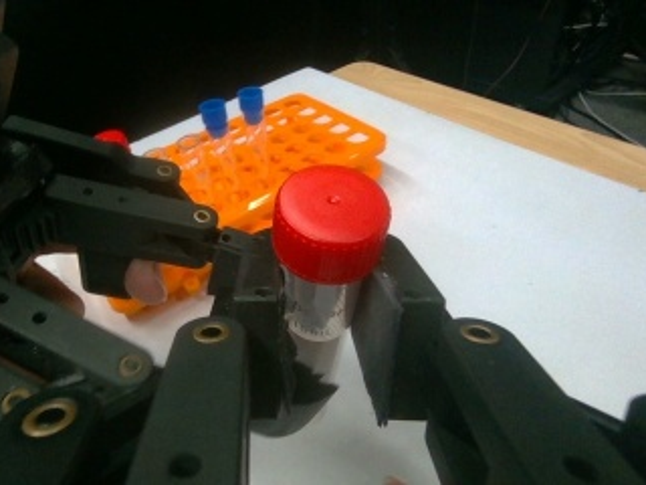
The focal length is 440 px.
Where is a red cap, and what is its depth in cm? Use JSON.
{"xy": [332, 209], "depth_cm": 7.0}
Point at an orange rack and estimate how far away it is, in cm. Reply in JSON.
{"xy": [313, 136], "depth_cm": 36.3}
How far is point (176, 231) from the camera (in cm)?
13.2
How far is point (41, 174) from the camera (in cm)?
12.9
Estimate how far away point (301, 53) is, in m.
1.32
